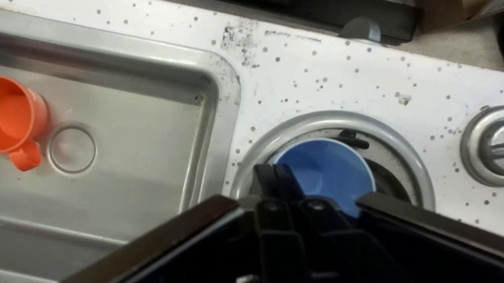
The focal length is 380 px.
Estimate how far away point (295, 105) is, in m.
0.254
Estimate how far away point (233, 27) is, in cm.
25.0
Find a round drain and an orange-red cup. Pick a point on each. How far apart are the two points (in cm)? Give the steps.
Round drain: pixel (72, 147), depth ≈ 32.8 cm
Orange-red cup: pixel (3, 112), depth ≈ 32.0 cm
Offset in the image plane ≈ 6.2 cm
Depth offset = 32.8 − 32.0 = 0.8 cm
Total distance = √(offset in the image plane² + depth offset²) = √(6.2² + 0.8²) = 6.3 cm
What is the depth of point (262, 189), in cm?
15.7
